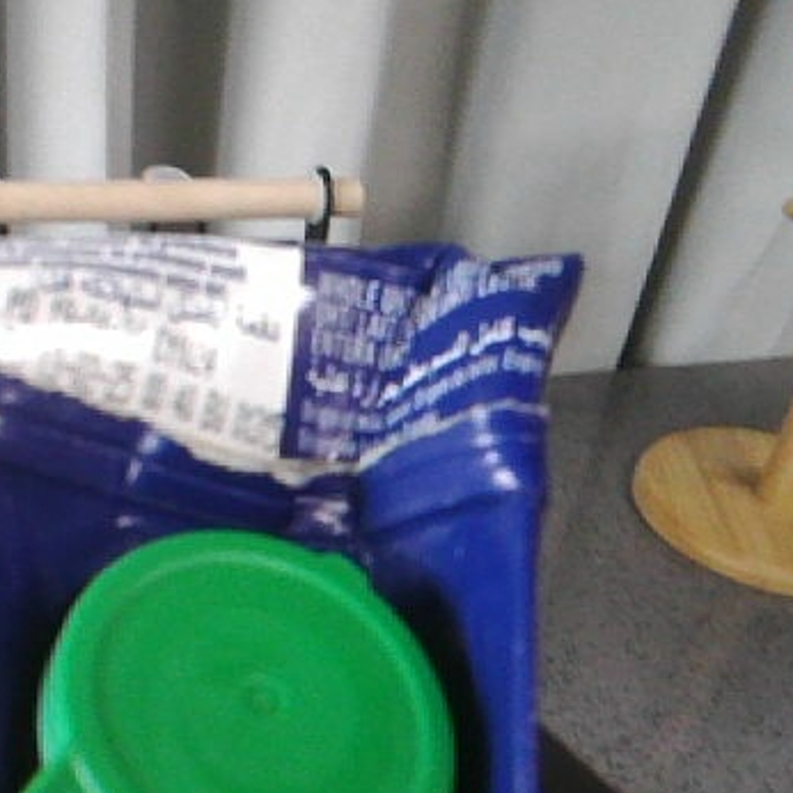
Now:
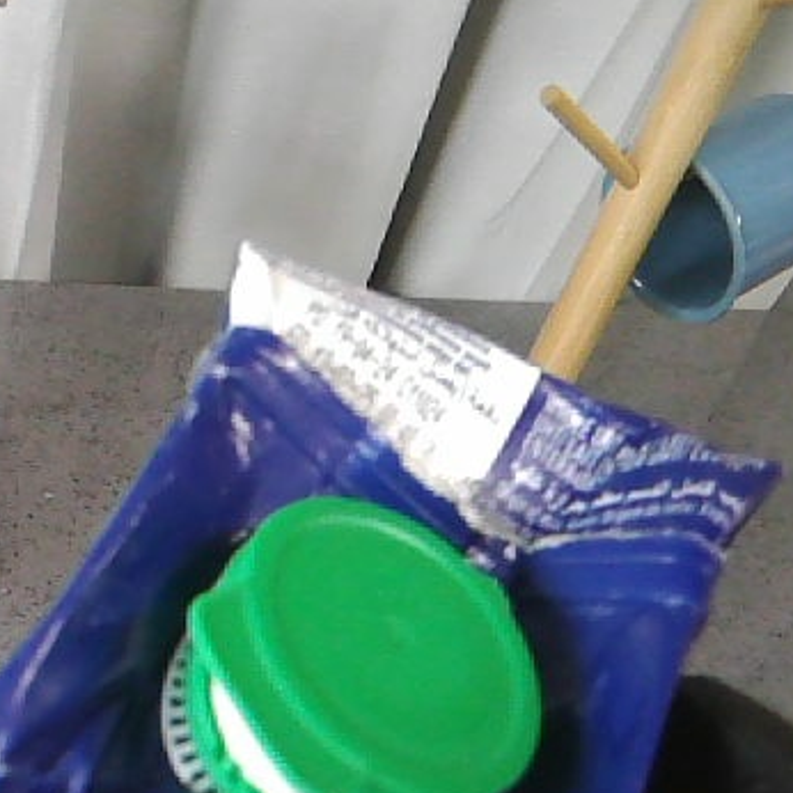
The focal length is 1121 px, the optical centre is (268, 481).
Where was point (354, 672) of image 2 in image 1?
moved
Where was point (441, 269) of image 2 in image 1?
[690, 337]
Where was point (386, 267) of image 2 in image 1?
[636, 340]
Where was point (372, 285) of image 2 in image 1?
[626, 360]
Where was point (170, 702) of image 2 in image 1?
moved
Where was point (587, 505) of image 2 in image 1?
moved
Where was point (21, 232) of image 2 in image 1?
hidden
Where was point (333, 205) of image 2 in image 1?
[585, 299]
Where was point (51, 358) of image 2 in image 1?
hidden
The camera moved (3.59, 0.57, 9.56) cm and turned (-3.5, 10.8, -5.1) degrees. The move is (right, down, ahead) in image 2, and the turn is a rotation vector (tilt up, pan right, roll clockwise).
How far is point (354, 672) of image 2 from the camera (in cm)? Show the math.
Match in image 1: it moved, so can't triangulate
Depth ≈ 9.2 cm
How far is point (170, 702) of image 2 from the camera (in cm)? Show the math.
Match in image 1: it moved, so can't triangulate
Depth ≈ 9.4 cm
